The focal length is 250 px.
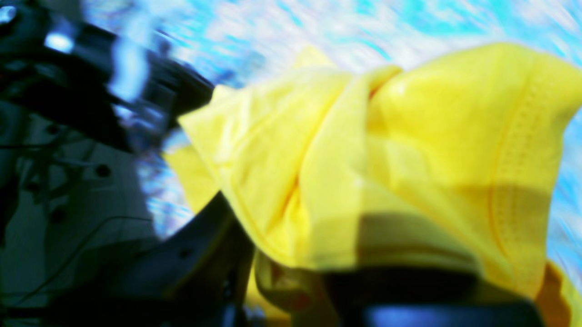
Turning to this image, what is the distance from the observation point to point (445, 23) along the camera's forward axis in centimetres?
24.9

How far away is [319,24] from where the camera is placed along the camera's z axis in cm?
29.4

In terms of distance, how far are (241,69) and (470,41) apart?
0.25 metres

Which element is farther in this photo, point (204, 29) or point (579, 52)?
point (204, 29)

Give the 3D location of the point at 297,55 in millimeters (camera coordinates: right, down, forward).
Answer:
(6, -128, 293)

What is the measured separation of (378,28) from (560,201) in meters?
0.22

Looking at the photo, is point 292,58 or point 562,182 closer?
point 562,182

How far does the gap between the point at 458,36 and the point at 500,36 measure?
3.4 centimetres

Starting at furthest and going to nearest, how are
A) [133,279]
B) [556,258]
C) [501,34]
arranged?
[501,34]
[556,258]
[133,279]

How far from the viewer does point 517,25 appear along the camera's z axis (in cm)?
22.5

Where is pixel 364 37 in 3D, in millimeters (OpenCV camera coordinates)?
(80, -139, 274)

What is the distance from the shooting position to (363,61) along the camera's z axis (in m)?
0.27

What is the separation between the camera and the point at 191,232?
0.06 metres

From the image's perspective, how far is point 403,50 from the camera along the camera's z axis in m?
0.26

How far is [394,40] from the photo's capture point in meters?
0.26

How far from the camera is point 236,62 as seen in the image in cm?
31.6

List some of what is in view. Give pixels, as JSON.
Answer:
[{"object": "stitched hem", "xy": [518, 181]}]

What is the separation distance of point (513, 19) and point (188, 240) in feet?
1.06
